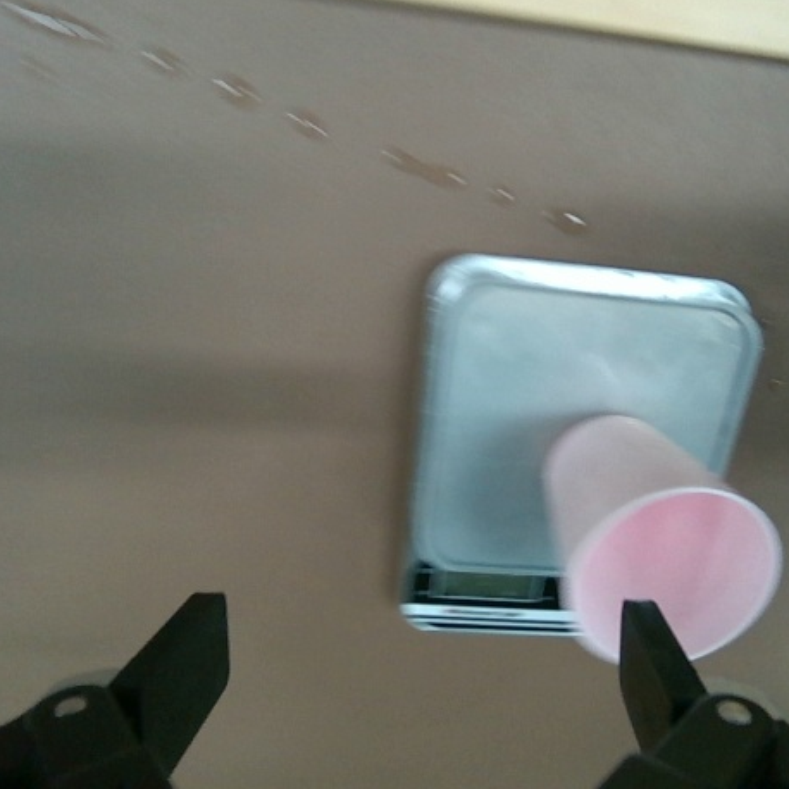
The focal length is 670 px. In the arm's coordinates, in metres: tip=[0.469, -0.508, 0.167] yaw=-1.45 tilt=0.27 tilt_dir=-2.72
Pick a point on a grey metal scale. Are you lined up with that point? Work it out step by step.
Grey metal scale: pixel (479, 410)
Where the gripper would land: (416, 389)
Gap right in the image ≈ 0.027 m
Gap up in the image ≈ 0.004 m
Image right, in the arm's axes = (cos(yaw), sin(yaw)) = (cos(-1.45), sin(-1.45)) = (0.121, -0.993)
Image up, in the arm's axes = (-sin(yaw), cos(yaw)) = (0.993, 0.121)
Move = gap right * image right + gap up * image up = 0.027 * (0.121, -0.993) + 0.004 * (0.993, 0.121) = (0.007, -0.026) m
Target = tip + move = (0.469, -0.508) + (0.007, -0.026) = (0.476, -0.534) m
Length of the move = sqrt(0.007^2 + (-0.026)^2) = 0.027 m
Lined up (within 0.02 m)? 0.027 >= 0.02, so no
